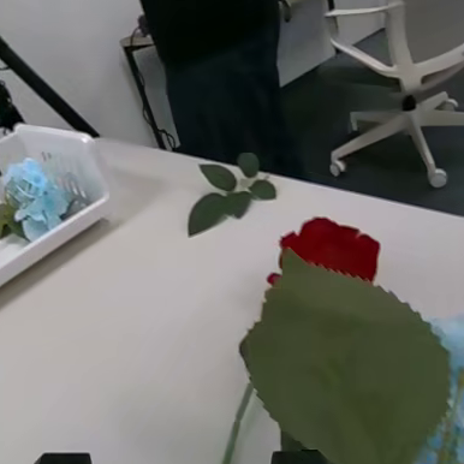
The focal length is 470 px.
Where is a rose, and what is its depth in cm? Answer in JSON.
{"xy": [327, 244], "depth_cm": 37.7}
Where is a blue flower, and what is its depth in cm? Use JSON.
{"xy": [35, 198], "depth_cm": 63.2}
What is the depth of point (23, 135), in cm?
78.3
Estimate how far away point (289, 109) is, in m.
2.816
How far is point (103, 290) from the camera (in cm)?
53.5
